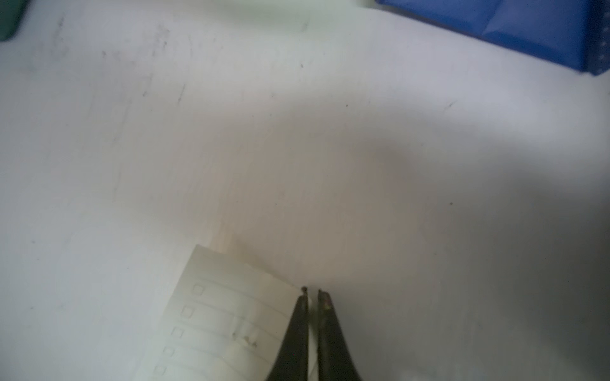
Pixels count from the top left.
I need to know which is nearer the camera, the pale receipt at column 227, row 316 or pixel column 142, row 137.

the pale receipt at column 227, row 316

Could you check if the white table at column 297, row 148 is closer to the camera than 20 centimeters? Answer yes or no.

yes

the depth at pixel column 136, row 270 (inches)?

4.2 inches

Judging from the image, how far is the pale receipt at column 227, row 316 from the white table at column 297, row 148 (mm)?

79 millimeters

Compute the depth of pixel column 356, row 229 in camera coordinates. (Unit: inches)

3.9 inches

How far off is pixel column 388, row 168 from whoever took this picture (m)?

0.100 meters

